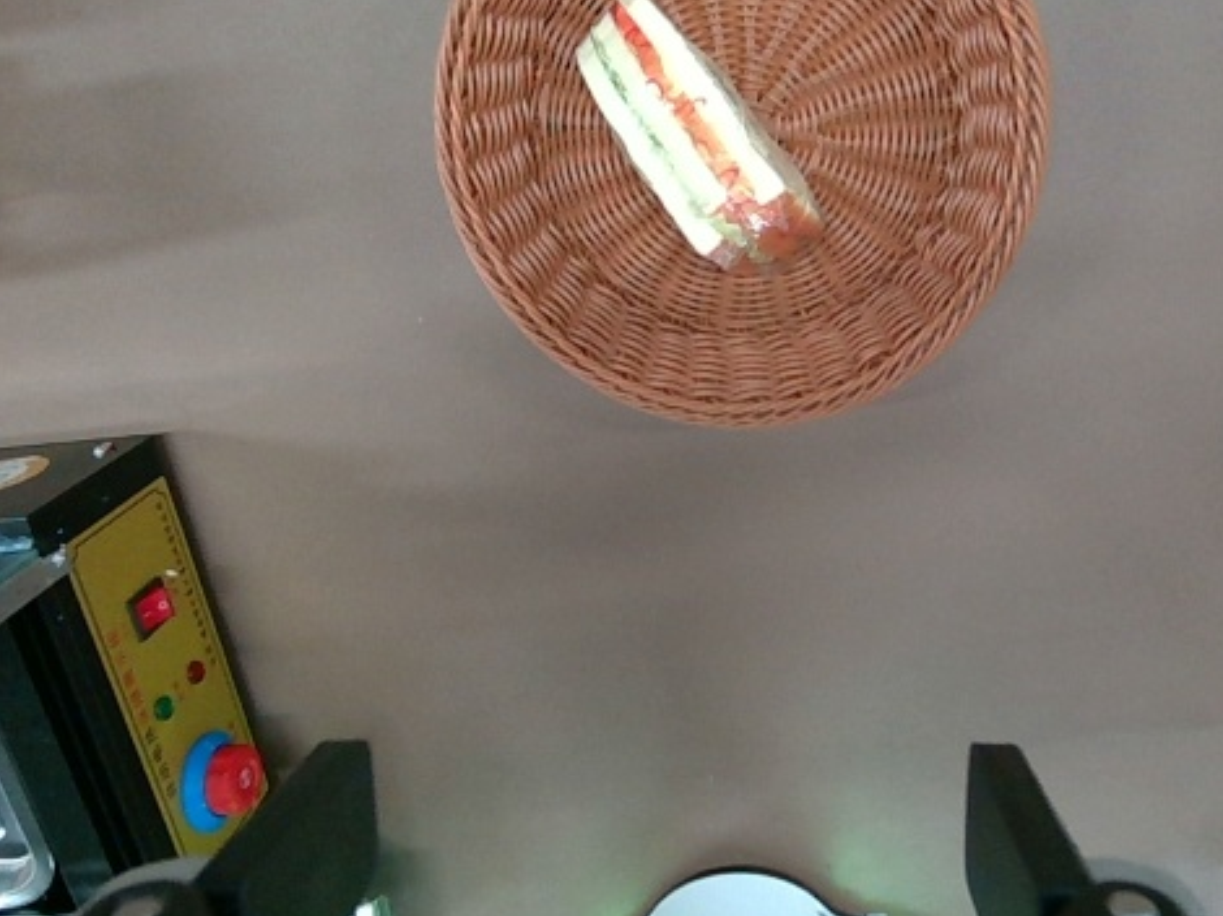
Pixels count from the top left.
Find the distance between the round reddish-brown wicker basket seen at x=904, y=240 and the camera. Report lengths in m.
0.537

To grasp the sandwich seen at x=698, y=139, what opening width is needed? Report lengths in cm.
5.3

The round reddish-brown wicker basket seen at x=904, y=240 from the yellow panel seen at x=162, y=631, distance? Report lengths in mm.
474

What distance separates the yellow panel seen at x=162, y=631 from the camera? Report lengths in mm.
578

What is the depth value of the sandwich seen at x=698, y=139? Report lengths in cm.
43.3

